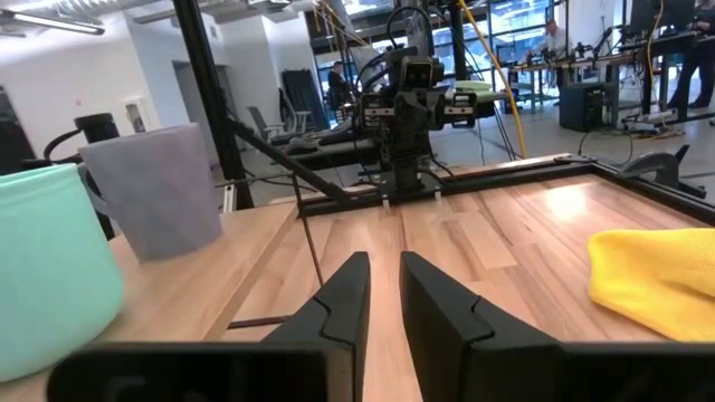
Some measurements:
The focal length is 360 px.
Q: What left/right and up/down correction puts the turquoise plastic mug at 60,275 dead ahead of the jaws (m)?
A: 0.148 meters to the left, then 0.034 meters down
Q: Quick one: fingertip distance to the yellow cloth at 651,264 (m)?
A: about 0.377 meters
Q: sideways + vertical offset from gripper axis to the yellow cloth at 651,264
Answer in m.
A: 0.282 meters to the right, then 0.124 meters down
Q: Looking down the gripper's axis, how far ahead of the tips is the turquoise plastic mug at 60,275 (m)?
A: about 0.050 meters
